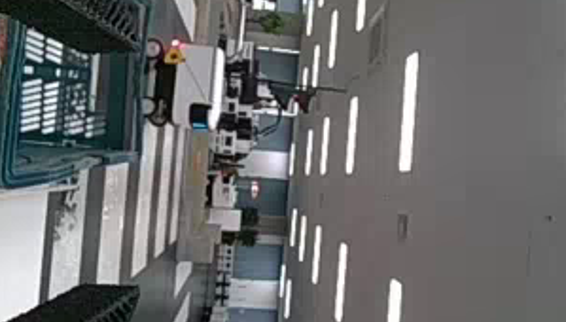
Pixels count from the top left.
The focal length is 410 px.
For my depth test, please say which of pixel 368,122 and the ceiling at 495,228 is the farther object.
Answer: pixel 368,122
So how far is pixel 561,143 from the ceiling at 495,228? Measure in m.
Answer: 0.76
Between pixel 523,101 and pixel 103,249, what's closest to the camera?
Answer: pixel 523,101
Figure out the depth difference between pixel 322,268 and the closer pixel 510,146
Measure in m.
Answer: 5.36
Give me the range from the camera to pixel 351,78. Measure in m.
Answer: 7.13
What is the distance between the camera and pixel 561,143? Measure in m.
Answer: 2.16
